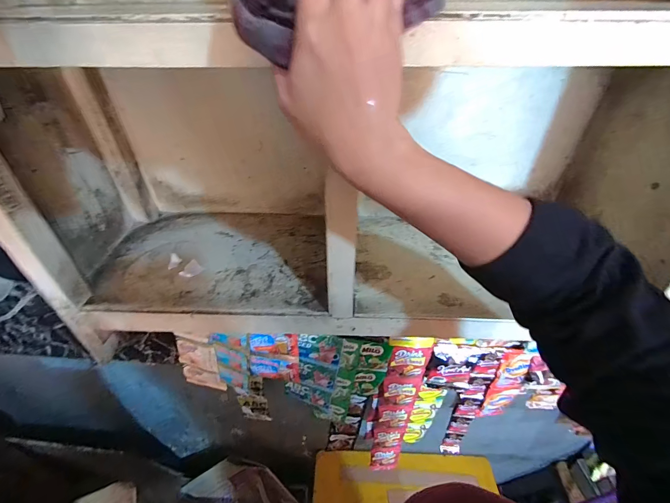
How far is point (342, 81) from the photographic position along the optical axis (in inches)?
7.67

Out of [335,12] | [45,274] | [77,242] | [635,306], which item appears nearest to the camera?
[335,12]

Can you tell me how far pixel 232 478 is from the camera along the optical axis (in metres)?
1.426

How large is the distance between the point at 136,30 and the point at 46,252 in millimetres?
310

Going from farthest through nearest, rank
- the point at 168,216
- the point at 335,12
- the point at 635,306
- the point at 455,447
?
the point at 455,447, the point at 168,216, the point at 635,306, the point at 335,12

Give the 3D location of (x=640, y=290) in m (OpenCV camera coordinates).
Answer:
(0.222, 0.028, 0.239)

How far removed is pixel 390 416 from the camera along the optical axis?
33.26 inches

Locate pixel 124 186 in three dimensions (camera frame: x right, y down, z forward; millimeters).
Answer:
(-368, -114, 573)

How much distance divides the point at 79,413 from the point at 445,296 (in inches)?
58.25

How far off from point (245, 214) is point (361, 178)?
0.453 meters

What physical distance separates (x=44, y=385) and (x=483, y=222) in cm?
151.2

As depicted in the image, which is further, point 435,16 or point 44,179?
point 44,179

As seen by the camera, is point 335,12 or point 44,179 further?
point 44,179

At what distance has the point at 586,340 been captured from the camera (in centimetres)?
24.2

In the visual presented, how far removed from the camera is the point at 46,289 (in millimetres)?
422

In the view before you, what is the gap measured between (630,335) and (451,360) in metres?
0.497

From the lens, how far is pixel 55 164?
17.56 inches

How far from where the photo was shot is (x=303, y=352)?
68.8 centimetres

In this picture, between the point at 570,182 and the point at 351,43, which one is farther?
the point at 570,182

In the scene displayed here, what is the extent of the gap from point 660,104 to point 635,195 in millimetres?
109

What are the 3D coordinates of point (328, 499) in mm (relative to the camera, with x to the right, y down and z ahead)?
(-25, 937, 1238)

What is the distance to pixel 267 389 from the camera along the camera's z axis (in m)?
1.347

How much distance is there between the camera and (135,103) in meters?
0.522
